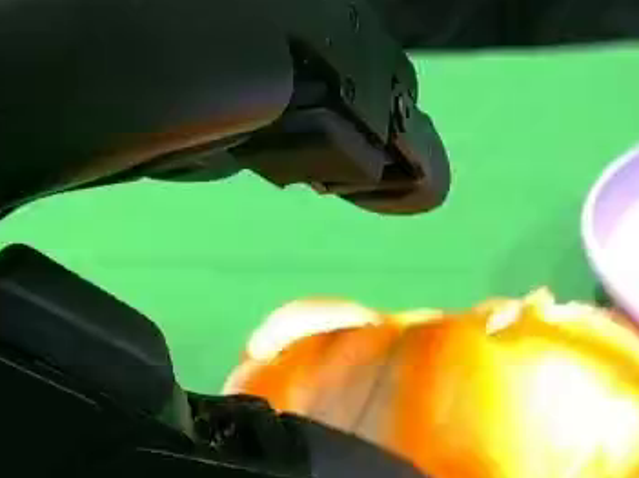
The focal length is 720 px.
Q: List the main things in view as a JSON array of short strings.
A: ["black gripper", "shiny orange-brown ridged object", "pale purple dish", "green surface"]
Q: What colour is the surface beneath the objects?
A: Bright green
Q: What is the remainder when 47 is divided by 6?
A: The remainder is 5.
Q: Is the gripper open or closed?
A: The gripper is open.
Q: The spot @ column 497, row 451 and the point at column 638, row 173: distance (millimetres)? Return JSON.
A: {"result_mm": 160}
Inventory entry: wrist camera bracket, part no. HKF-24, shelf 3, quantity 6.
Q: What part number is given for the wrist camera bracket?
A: The part number is HKF-24.
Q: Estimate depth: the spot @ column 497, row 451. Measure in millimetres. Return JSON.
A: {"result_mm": 124}
